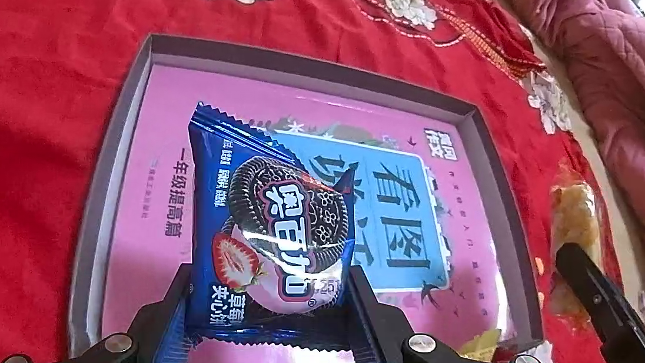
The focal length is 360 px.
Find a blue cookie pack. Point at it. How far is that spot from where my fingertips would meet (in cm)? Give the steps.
Where the fingertips would meet: pixel (273, 274), depth ≈ 13.1 cm
Blue cookie pack: pixel (273, 234), depth ≈ 10.7 cm
Forward = object depth − fingertip depth = 10.7 − 13.1 = -2.4 cm
Right of the fingertips ≈ 0.0 cm
Down from the fingertips ≈ -1.8 cm
Distance = √(forward² + right² + down²) = √((-2.4)² + 0.0² + (-1.8)²) = 3.0 cm
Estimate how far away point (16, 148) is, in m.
0.18
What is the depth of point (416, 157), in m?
0.29
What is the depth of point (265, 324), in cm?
10.1
